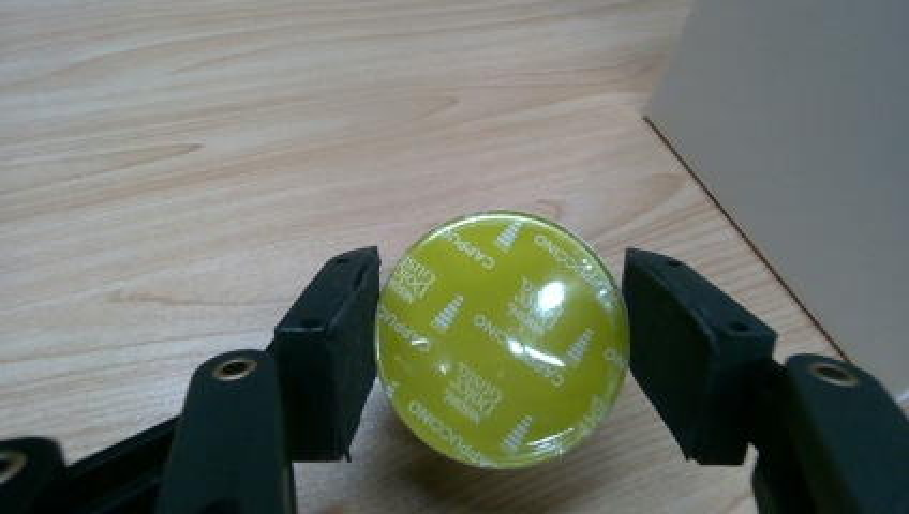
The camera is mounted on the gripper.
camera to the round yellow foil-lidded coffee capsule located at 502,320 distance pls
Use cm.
about 8.4 cm

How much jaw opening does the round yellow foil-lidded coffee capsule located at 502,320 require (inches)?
about 1.8 in

